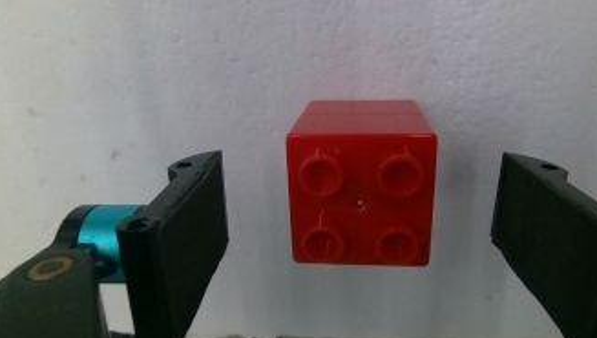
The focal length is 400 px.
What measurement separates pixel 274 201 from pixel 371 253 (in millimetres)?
49

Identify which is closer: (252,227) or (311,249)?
(311,249)

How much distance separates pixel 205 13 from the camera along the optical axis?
0.11m

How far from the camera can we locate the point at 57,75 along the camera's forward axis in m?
0.13

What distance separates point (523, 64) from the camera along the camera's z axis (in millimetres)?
103

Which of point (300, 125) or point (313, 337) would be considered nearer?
point (300, 125)

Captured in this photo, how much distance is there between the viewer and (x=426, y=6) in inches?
4.01

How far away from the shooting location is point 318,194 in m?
0.08

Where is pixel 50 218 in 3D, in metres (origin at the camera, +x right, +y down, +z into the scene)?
(-0.087, 0.017, 0.145)

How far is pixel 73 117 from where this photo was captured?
5.11 inches

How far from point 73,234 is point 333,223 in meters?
0.05

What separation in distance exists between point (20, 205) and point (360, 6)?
13.4cm

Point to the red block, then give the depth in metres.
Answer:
[362,183], 0.081 metres

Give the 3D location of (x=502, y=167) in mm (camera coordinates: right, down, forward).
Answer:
(59, -1, 110)

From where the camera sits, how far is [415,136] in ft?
0.25

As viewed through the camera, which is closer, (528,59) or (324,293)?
(528,59)

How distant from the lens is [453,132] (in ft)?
0.37

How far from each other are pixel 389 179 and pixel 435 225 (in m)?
0.05
